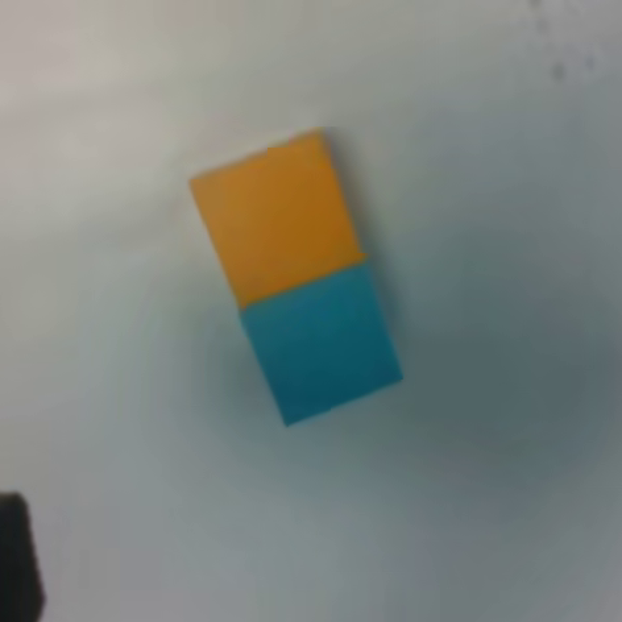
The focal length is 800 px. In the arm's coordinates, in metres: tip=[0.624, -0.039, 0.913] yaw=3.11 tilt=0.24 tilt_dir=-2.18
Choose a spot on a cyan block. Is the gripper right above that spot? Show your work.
Cyan block: at (287, 328)
Spot straight below the gripper: (271, 328)
Offset right in the image ≈ 0.005 m
Offset up in the image ≈ 0.000 m
Image right, in the arm's axes = (cos(yaw), sin(yaw)) = (cos(3.11), sin(3.11)) = (-1.000, 0.032)
Image up, in the arm's axes = (-sin(yaw), cos(yaw)) = (-0.032, -1.000)
Move = offset right × image right + offset up × image up = 0.005 × (-1.000, 0.032) + 0.000 × (-0.032, -1.000) = (-0.005, 0.000) m
New position = tip + move = (0.624, -0.039) + (-0.005, 0.000) = (0.619, -0.039) m
Distance to move = √((-0.005)² + 0.000²) = 0.005 m
Lined up (within 0.02 m)? 0.005 < 0.02, so yes
